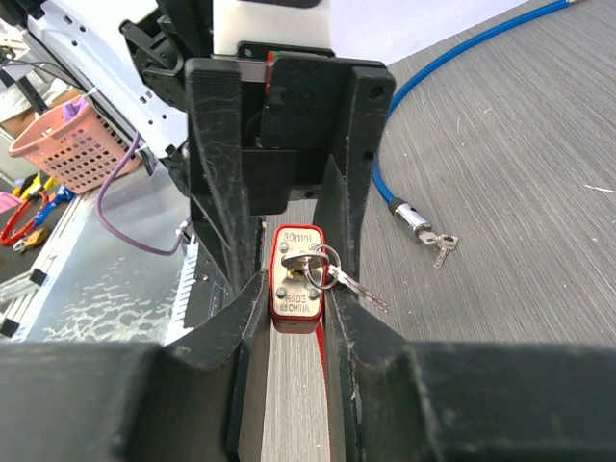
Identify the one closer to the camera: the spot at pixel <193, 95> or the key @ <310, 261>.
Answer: The key @ <310, 261>
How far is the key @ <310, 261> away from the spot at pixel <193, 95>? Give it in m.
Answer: 0.09 m
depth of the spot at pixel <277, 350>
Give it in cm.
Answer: 41 cm
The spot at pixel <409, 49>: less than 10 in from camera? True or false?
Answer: False
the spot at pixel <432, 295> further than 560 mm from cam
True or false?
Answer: False
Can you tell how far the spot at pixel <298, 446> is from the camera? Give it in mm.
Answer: 332 mm
